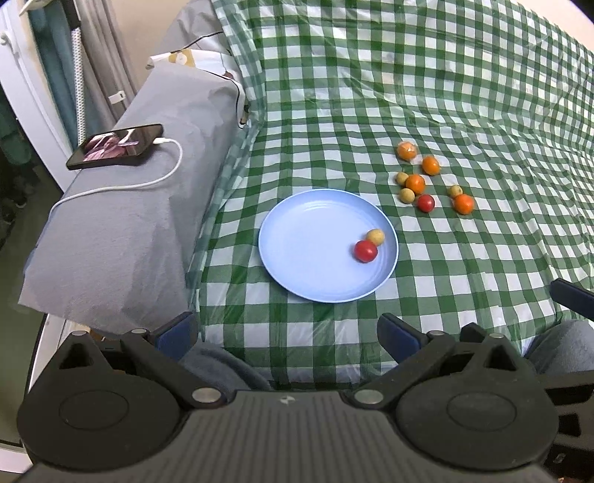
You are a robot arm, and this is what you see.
Query: For a two-finger grasp, how wide is the light blue plate @ (x=308, y=237), in cm? Reply in plain English.
Result: Around 19.7 cm, I'd say.
Query: Estimate the camera's range to the red fruit @ (x=366, y=250). (Unit: cm) Reply in plain English.
Result: Approximately 36.9 cm.
